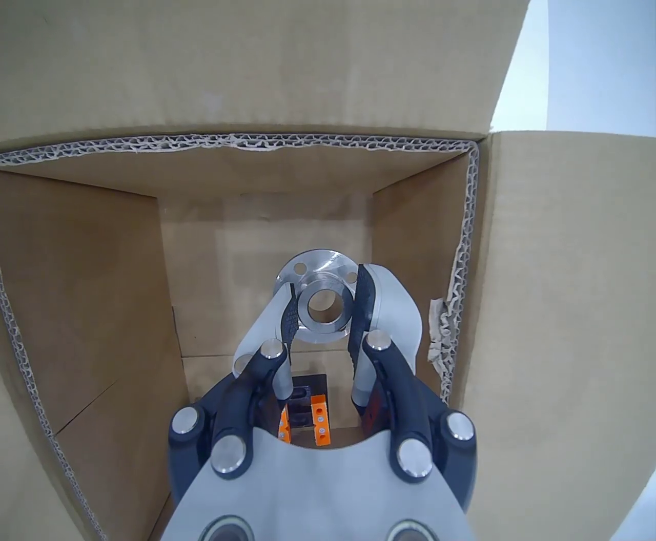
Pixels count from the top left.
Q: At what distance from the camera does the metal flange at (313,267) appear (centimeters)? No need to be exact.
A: Estimated at 13 cm.
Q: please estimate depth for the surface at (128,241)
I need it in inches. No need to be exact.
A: Approximately 8 in.
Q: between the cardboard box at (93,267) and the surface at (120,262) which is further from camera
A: The surface at (120,262) is further away.
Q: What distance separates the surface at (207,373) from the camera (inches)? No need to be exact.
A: 12 in, roughly.
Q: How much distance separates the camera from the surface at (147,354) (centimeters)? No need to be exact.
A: 23 cm.
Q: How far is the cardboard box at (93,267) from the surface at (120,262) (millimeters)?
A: ~28 mm
